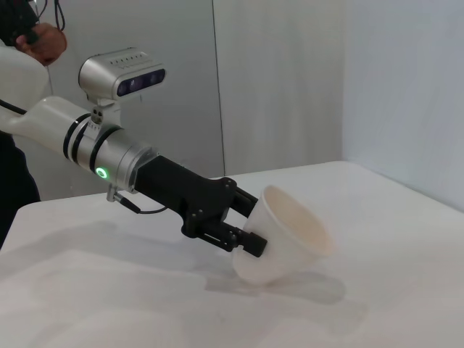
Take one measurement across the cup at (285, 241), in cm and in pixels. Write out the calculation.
Actual span ≈ 8.9 cm
Endpoints: (263, 283), (304, 206)
Span in pixels = √((304 - 263)² + (283 - 206)²) = 87 px
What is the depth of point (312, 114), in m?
1.308
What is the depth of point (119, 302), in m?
0.426
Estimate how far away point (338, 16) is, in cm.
114.5
